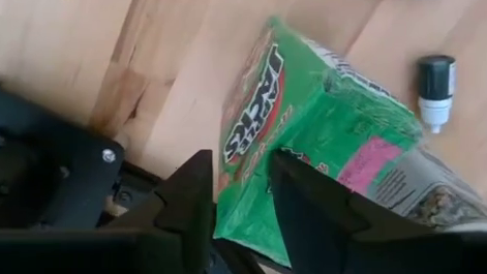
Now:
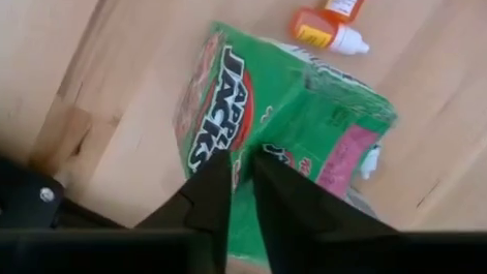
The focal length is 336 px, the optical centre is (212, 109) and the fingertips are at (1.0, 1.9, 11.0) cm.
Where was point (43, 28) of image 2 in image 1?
out of view
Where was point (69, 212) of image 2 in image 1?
[130, 173]
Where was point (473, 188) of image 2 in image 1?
out of view
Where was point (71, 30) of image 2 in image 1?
out of view
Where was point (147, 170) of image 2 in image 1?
[202, 130]
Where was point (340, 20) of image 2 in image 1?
out of view
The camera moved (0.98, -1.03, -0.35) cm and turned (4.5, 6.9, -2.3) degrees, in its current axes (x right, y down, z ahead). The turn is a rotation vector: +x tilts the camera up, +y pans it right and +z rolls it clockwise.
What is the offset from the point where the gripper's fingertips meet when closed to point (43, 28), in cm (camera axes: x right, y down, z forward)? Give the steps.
Same point in image 1: out of view, so can't triangulate
Depth ≈ 21.3 cm
Right of the camera = (x − centre x) × depth ÷ focal length = (43 − 212) × 21.3 ÷ 336 = -10.7 cm
Down from the camera = (y − centre y) × depth ÷ focal length = (28 − 109) × 21.3 ÷ 336 = -5.1 cm
Offset = (right, down, depth) − fingertips = (-10.7, -5.1, 21.3) − (1.0, 1.9, 11.0) = (-11.7, -7.0, 10.3) cm
Between the fingers? no
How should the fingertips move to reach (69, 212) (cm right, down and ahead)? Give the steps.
Same point in image 1: (130, 173)
Lens distortion: small, but the parallax is too slight for a reliable depth
Depth ≈ 24.0 cm
Right of the camera = (x − centre x) × depth ÷ focal length = (69 − 212) × 24.0 ÷ 336 = -10.2 cm
Down from the camera = (y − centre y) × depth ÷ focal length = (212 − 109) × 24.0 ÷ 336 = 7.4 cm
Offset = (right, down, depth) − fingertips = (-10.2, 7.4, 24.0) − (1.0, 1.9, 11.0) = (-11.2, 5.5, 13.0) cm
Between the fingers? no
